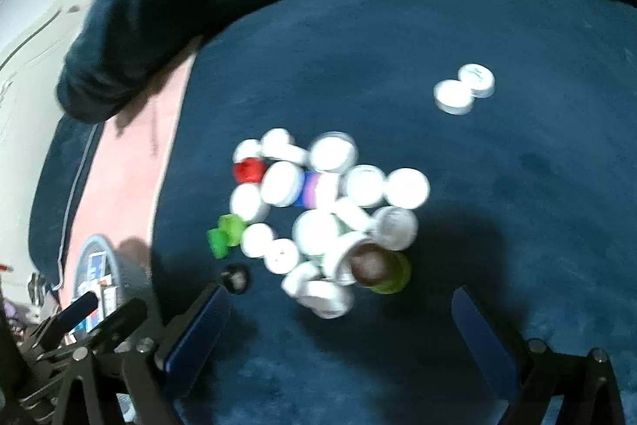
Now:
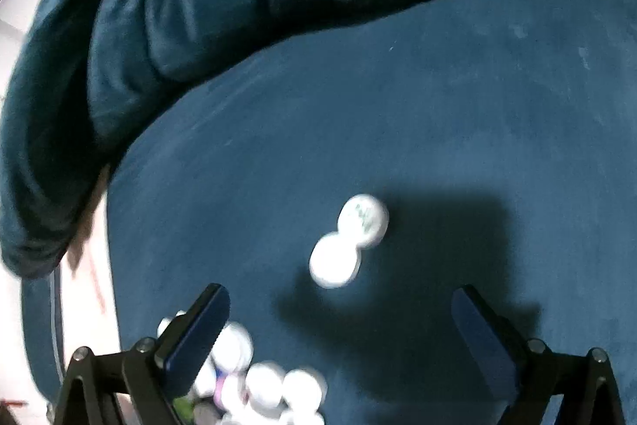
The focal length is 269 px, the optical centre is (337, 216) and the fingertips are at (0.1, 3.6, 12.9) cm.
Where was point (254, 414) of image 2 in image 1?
[347, 206]
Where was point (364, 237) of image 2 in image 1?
[479, 85]
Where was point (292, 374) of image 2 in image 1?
[399, 170]
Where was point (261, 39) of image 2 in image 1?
out of view
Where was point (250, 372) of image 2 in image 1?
[348, 173]
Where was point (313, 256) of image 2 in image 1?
[435, 89]
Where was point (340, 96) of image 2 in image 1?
[466, 16]
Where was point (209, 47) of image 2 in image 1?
out of view
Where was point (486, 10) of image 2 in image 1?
[568, 6]
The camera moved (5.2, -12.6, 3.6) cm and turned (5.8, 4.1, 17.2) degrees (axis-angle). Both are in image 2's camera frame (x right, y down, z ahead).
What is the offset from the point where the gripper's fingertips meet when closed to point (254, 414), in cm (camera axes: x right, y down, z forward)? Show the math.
In image 1: (347, 206)
Lens distortion: too large to triangulate
Depth by eye ≈ 14.3 cm
Right of the camera ≈ -5.8 cm
Down from the camera ≈ 13.8 cm
Offset = (right, down, depth) - fingertips = (-5.8, 13.8, 14.3) - (0.1, 3.6, 12.9) = (-5.9, 10.2, 1.4) cm
Between the fingers? no
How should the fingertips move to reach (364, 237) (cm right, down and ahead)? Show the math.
In image 1: (479, 85)
Lens distortion: too large to triangulate
Depth by eye ≈ 15.7 cm
Right of the camera = (x - centre x) · depth / focal length = (364 - 337) · 15.7 / 269 = 1.6 cm
Down from the camera = (y - centre y) · depth / focal length = (237 - 216) · 15.7 / 269 = 1.2 cm
Offset = (right, down, depth) - fingertips = (1.6, 1.2, 15.7) - (0.1, 3.6, 12.9) = (1.5, -2.4, 2.8) cm
Between the fingers? no
